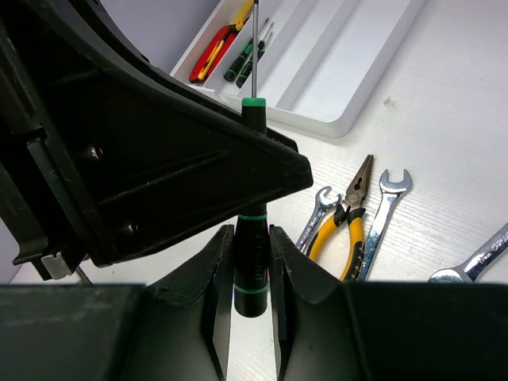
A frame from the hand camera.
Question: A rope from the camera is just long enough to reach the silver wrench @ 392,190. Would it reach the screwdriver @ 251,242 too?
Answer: Yes

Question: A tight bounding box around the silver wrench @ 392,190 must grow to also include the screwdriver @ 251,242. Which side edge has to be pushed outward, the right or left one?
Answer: Left

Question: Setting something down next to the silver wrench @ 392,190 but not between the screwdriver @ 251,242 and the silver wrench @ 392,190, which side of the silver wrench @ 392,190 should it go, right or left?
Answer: Right

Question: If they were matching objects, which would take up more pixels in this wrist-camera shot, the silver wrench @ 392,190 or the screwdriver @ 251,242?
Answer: The screwdriver

